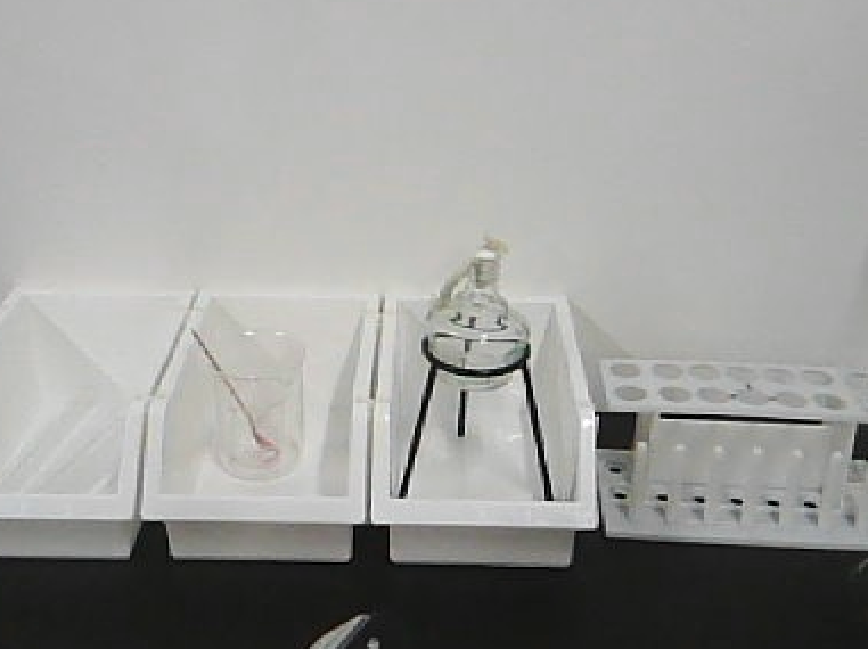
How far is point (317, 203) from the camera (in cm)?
92.1
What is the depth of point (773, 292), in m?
0.942
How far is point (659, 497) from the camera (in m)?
0.848
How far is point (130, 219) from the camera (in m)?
0.927
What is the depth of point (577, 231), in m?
0.919
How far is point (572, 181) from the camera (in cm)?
90.0
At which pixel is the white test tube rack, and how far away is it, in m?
(737, 452), 0.864 m
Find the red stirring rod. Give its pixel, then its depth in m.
(267, 442), 0.921 m
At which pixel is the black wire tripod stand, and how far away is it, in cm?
(522, 367), 95.9 cm
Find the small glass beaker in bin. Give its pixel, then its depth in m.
(263, 374), 0.963 m
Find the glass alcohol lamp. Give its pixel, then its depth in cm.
(472, 344), 83.2 cm
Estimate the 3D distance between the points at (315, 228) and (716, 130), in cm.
33.1
